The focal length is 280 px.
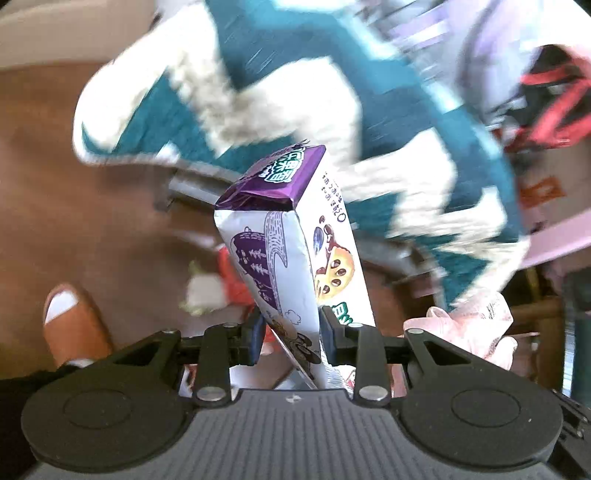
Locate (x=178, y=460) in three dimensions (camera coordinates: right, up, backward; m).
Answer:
(-0.022, -0.041, -0.038)

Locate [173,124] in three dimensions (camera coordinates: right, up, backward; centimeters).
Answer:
(-12.9, 13.2, -25.9)

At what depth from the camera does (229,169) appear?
0.33 m

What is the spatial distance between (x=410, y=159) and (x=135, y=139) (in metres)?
0.30

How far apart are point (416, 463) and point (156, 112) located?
12.37 inches

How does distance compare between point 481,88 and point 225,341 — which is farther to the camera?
point 481,88

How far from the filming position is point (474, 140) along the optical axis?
0.36m

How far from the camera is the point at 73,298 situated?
1.150 ft

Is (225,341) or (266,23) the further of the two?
(266,23)

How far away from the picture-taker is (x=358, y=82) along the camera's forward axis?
0.24m

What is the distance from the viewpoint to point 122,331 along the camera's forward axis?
407mm

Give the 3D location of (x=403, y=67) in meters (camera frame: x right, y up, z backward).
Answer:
(0.165, 0.268, -0.326)

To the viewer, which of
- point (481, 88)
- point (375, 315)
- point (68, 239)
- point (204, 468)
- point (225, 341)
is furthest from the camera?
point (375, 315)

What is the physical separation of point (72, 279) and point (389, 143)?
0.54 meters

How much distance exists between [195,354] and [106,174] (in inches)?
21.54

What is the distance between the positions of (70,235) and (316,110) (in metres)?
0.49

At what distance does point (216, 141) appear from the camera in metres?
0.29

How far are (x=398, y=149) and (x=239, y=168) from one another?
189 mm

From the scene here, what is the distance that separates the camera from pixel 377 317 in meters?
0.64

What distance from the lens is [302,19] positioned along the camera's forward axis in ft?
0.82

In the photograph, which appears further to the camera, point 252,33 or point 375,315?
point 375,315

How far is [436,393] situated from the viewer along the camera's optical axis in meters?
0.06

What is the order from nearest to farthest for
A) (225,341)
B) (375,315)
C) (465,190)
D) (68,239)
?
(225,341)
(465,190)
(68,239)
(375,315)
